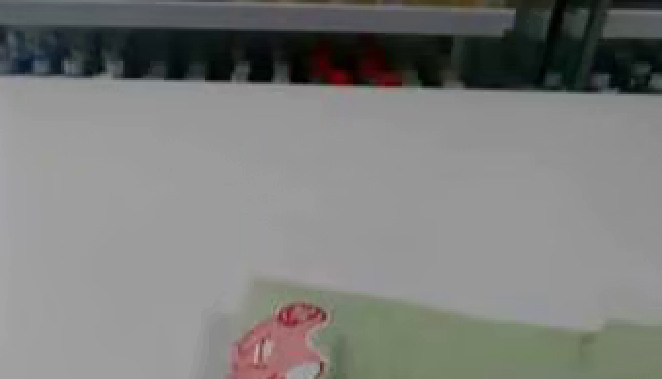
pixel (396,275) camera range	13.7 in.
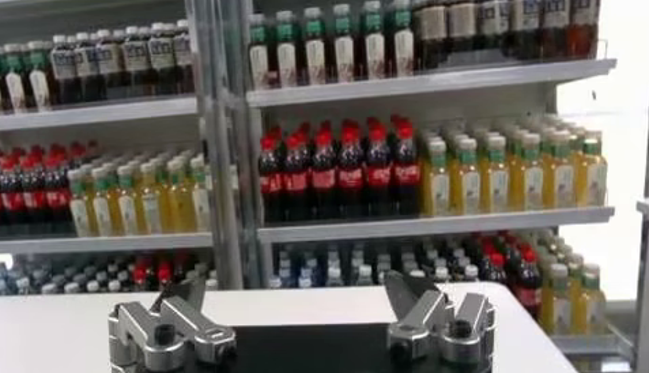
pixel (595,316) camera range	46.2 in.
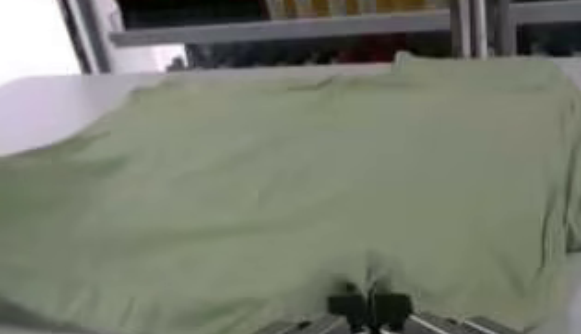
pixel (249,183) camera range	21.5 in.
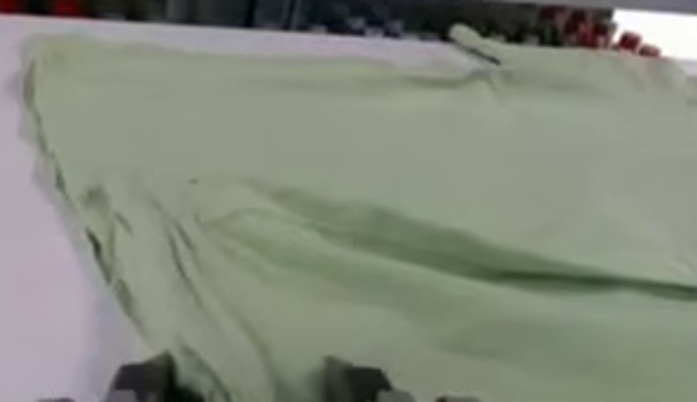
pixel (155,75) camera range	15.7 in.
